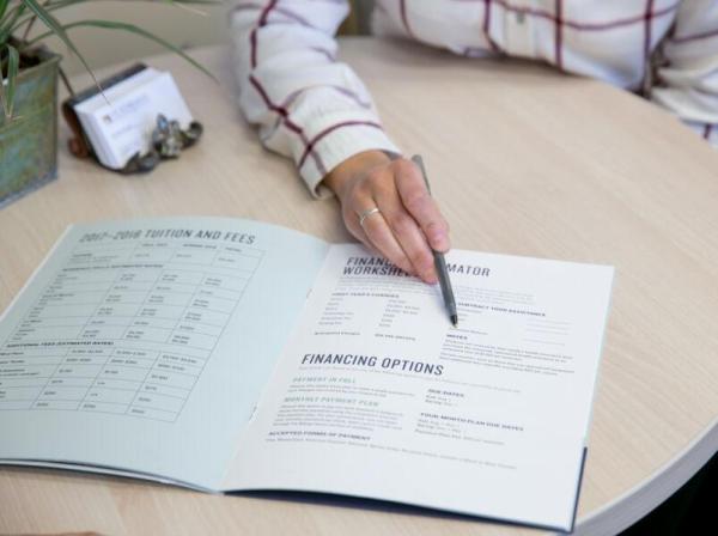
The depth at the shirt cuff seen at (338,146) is 39.2 inches.
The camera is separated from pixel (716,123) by 42.0 inches.
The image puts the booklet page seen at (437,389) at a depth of 31.4 inches.
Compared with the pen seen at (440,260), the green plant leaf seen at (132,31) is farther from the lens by 5.3 inches.
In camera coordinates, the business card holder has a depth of 40.5 inches.
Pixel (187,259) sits 36.2 inches from the camera.
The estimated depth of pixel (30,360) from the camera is 33.8 inches.
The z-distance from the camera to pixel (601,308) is 33.3 inches.
